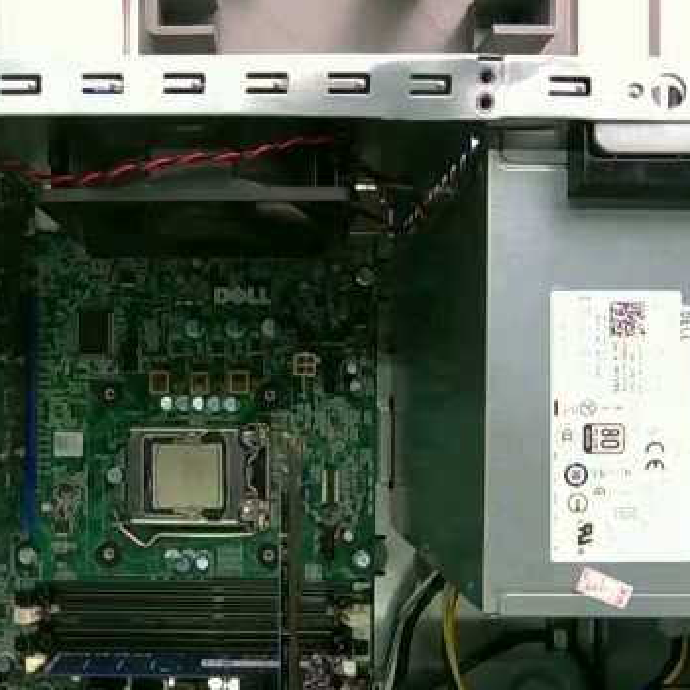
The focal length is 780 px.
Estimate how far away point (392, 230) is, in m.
0.353
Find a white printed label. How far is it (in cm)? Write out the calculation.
Pixel: (622, 346)
Endpoints: (625, 291), (625, 561)
Apparent size = 561 - 291 = 270 px
Real size: about 7.7 cm
Depth = focal length * real size / apparent size = 780 * 7.7 / 270 = 22.2 cm
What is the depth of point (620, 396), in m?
0.221
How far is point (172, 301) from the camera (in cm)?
36.4
